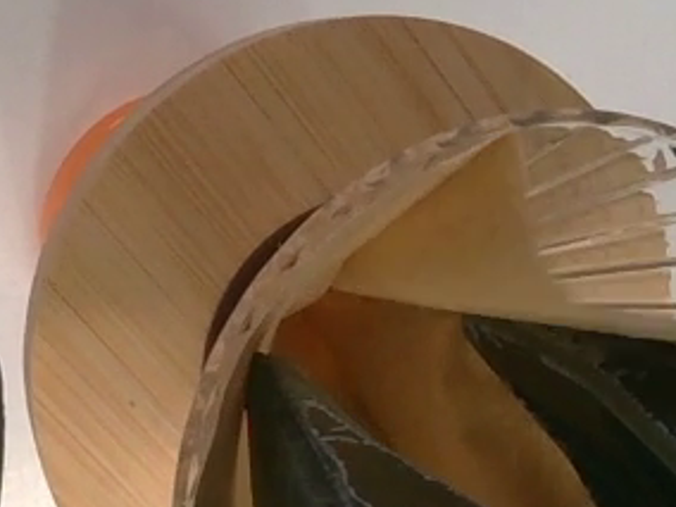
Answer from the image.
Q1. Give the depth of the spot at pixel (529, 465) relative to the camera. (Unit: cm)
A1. Roughly 16.2cm from the viewpoint.

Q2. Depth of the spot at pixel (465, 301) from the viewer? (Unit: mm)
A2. It's roughly 172mm from the lens.

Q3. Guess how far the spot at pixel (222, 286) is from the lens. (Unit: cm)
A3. 17.2cm.

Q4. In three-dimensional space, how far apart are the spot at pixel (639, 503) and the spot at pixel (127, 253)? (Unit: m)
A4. Roughly 0.082m in a straight line.

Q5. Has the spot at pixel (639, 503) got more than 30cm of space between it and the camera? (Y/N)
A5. N

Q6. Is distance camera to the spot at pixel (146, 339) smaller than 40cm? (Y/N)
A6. Y

